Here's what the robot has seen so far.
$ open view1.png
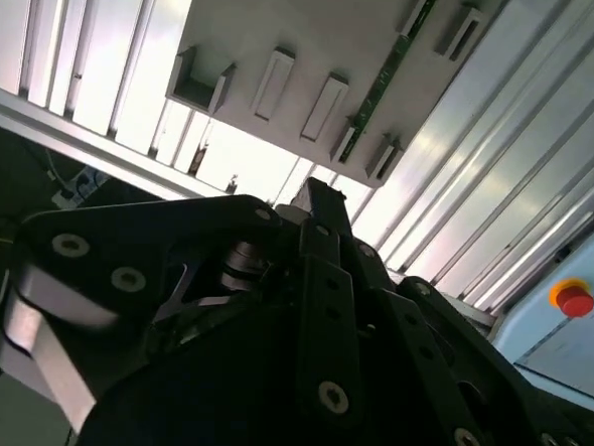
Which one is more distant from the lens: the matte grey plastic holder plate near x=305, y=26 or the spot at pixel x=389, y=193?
The spot at pixel x=389, y=193
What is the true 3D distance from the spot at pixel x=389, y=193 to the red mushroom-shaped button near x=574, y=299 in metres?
0.199 m
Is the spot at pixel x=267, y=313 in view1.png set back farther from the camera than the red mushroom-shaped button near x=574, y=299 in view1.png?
No
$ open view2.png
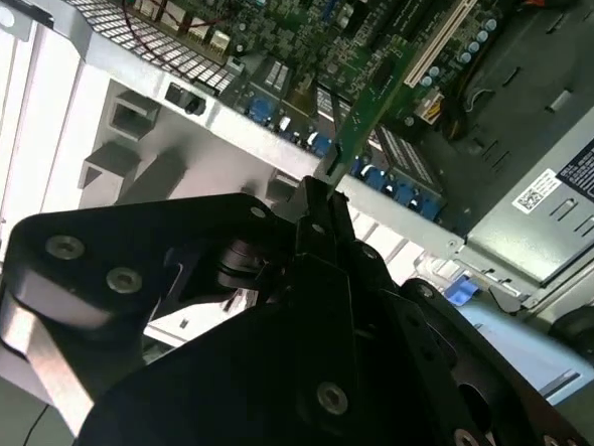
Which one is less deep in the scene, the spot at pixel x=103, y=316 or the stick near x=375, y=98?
The spot at pixel x=103, y=316
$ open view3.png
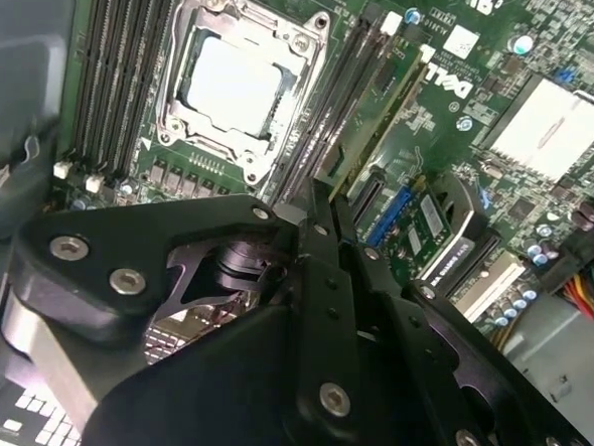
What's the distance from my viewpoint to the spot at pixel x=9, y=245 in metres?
0.234 m
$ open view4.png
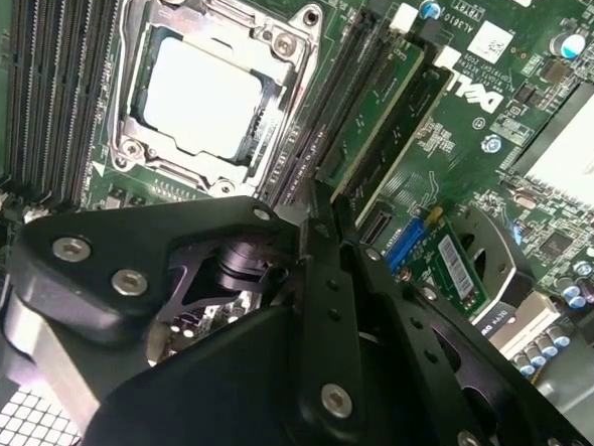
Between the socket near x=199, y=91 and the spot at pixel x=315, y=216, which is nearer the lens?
The spot at pixel x=315, y=216
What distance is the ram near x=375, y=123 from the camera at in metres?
0.154 m
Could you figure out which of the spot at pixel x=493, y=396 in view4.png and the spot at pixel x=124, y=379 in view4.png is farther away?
The spot at pixel x=493, y=396 in view4.png
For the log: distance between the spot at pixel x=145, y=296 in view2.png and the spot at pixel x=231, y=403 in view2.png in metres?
0.025 m
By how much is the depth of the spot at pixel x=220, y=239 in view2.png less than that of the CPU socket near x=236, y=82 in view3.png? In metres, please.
0.106 m
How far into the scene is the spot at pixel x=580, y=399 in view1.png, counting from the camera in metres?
0.479 m
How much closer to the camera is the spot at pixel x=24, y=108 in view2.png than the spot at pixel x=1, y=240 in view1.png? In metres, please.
1.040 m
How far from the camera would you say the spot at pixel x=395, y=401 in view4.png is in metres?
0.078 m
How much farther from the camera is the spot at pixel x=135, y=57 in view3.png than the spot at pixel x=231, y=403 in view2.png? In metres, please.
0.148 m
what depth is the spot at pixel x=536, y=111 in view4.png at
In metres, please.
0.166 m
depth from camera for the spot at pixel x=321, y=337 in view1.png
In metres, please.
0.078 m
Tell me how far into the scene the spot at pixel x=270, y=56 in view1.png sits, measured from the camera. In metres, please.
0.307 m
